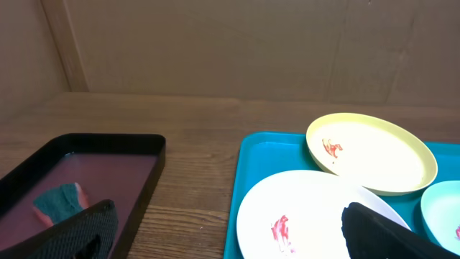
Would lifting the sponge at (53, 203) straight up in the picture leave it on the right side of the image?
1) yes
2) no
2
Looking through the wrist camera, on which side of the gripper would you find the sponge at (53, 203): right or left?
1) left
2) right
1
